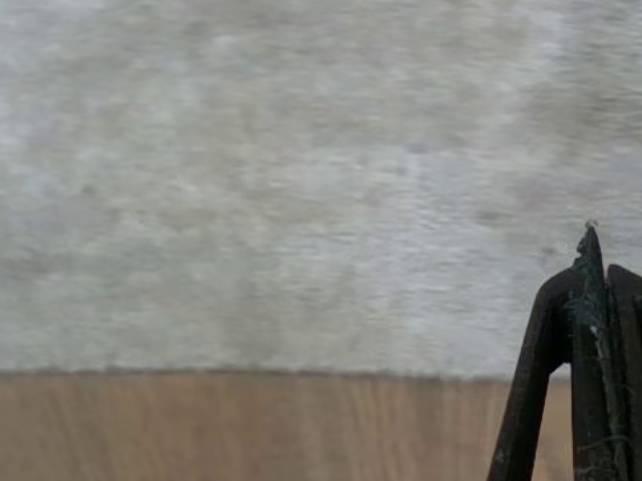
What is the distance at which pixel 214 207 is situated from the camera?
51.7 cm

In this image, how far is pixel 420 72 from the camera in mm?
466

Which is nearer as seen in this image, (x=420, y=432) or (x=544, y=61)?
(x=544, y=61)

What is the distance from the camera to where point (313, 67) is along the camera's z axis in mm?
484

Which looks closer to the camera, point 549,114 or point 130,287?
point 549,114

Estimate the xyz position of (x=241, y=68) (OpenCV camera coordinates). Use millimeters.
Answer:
(-39, -90, 494)

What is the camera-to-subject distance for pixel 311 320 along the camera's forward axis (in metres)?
0.51

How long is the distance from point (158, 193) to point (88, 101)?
0.06 metres

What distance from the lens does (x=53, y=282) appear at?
0.56m

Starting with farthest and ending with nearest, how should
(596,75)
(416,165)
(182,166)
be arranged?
(182,166) > (416,165) > (596,75)

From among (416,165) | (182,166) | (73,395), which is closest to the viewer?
(416,165)

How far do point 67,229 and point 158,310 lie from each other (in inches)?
2.67

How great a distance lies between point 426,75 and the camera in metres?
0.47

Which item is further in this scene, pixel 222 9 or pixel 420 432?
pixel 420 432

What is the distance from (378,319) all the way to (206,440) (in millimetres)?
150

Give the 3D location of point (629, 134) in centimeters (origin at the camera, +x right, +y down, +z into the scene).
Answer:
(16.1, -5.7, 43.9)

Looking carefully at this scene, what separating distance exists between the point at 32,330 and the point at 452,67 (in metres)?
0.30

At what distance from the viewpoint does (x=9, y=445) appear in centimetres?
60.6

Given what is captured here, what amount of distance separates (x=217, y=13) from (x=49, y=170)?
13.5 centimetres

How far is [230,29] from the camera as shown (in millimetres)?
491

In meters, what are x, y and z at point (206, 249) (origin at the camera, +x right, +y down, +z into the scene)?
(-0.062, 0.007, 0.525)

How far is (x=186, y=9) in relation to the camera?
49.5cm

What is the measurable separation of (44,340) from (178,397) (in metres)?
0.09
